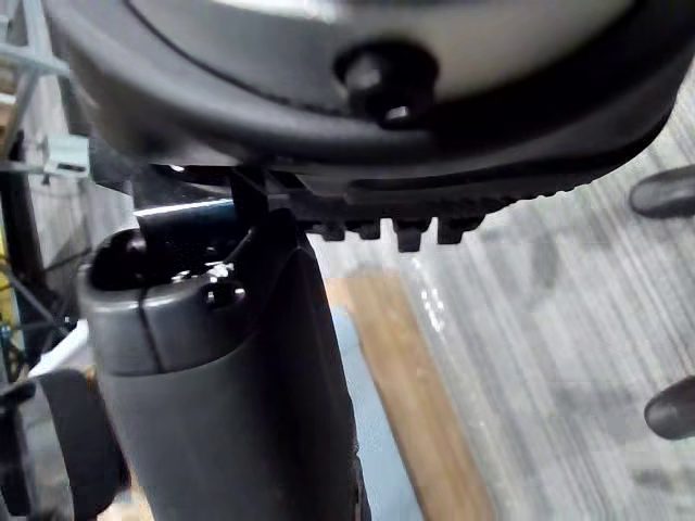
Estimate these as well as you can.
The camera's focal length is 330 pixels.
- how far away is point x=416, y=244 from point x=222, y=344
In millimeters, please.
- about 71 mm
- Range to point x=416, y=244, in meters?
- about 0.110 m
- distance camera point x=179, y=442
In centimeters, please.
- about 6.0 cm
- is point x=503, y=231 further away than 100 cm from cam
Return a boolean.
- false
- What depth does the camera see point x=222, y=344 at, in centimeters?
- about 5.7 cm
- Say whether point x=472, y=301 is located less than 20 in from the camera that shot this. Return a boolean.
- false
